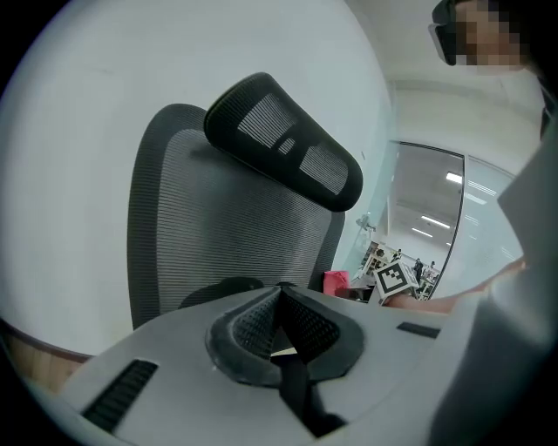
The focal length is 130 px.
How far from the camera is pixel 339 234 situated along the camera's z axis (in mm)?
405

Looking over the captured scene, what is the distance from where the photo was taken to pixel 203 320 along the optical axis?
2.23 inches

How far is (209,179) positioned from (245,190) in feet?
0.21

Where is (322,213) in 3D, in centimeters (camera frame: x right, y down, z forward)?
(11.7, -2.2, 35.3)

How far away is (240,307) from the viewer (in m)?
0.07

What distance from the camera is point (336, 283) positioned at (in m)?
0.33

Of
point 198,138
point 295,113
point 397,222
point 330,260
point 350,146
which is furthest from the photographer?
point 397,222

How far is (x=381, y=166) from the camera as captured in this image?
0.97 metres

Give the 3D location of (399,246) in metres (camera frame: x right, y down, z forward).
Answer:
(5.915, 1.211, 5.110)

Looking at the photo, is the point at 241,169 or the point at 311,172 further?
the point at 311,172

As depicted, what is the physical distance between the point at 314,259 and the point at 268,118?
0.33 metres

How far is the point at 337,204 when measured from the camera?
31.5 centimetres

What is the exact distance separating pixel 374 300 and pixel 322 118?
0.59 metres

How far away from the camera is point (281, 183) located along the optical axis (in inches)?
10.30

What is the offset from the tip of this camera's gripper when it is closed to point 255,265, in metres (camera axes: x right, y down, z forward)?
(-0.053, 0.030, 0.131)

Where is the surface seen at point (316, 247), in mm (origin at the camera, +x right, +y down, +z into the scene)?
(102, 72, 351)

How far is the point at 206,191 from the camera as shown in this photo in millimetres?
194

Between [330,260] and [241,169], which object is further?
[330,260]

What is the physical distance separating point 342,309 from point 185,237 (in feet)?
0.70

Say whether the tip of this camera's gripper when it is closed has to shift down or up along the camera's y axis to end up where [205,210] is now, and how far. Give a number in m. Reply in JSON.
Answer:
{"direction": "up", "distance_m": 0.071}

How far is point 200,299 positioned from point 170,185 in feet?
0.61

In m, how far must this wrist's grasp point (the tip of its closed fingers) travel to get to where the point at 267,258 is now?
0.15

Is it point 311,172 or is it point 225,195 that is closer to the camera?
point 225,195

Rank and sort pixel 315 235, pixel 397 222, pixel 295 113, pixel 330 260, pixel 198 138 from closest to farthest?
pixel 198 138, pixel 295 113, pixel 315 235, pixel 330 260, pixel 397 222

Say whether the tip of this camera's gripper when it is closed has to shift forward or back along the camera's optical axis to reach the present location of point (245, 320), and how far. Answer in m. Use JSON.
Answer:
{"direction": "back", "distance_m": 0.044}

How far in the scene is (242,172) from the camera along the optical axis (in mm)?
224

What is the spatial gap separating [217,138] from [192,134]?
2.73 inches
